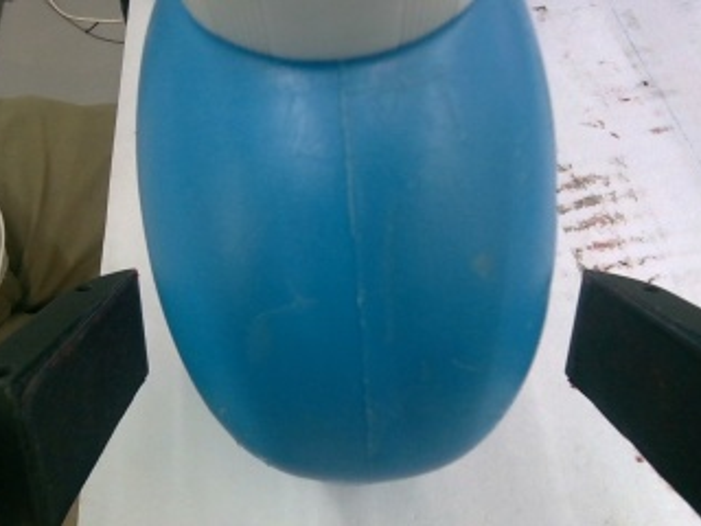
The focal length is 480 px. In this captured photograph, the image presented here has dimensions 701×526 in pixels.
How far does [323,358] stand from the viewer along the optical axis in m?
0.047

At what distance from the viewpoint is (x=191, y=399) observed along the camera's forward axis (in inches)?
7.91

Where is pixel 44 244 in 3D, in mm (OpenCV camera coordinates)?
(-246, -15, 363)

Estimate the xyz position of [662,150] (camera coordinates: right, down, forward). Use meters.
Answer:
(0.156, -0.057, 0.252)

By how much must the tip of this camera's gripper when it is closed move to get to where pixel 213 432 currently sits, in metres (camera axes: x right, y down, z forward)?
(-0.057, 0.065, 0.082)

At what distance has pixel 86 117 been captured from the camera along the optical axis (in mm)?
390

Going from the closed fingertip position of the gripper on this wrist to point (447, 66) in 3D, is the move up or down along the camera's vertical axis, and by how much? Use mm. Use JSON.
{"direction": "up", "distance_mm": 24}

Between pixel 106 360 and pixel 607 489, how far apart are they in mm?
189

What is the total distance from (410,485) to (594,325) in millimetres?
123

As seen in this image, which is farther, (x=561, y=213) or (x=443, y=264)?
(x=561, y=213)

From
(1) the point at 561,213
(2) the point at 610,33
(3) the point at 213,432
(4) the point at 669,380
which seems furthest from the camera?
(2) the point at 610,33

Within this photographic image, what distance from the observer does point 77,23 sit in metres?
1.236

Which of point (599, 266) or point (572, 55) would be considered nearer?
point (599, 266)

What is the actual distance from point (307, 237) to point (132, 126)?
0.266 metres

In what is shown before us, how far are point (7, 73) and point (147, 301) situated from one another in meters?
1.340

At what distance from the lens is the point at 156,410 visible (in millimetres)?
199

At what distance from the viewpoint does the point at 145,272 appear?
0.744ft

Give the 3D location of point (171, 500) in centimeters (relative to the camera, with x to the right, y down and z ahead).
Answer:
(-7.1, 9.5, 18.4)

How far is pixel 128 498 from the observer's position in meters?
0.184

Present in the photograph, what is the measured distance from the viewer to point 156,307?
0.720ft

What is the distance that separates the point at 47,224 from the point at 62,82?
3.353 feet

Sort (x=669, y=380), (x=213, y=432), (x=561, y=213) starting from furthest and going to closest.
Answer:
(x=561, y=213), (x=213, y=432), (x=669, y=380)

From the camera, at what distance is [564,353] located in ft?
0.685

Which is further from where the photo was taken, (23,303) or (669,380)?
(23,303)

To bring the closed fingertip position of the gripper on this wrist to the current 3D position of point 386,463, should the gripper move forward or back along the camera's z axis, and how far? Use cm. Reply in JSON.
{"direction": "back", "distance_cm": 5.8}

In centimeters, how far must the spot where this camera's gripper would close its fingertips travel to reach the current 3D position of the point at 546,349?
13.2
